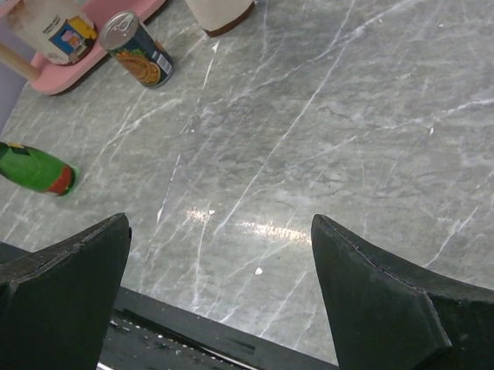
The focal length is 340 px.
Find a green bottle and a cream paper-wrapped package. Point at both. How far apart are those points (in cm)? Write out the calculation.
Green bottle: at (28, 167), depth ~ 53.5 cm
Cream paper-wrapped package: at (221, 4), depth ~ 53.7 cm
Gap across the image ~ 39.9 cm
Depth gap = 53.7 - 53.5 = 0.2 cm
Total distance = sqrt(gap across the image**2 + depth gap**2) = sqrt(39.9**2 + 0.2**2) = 39.9 cm
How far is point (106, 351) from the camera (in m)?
0.47
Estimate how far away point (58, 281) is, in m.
0.09
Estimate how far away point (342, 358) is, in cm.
10.7
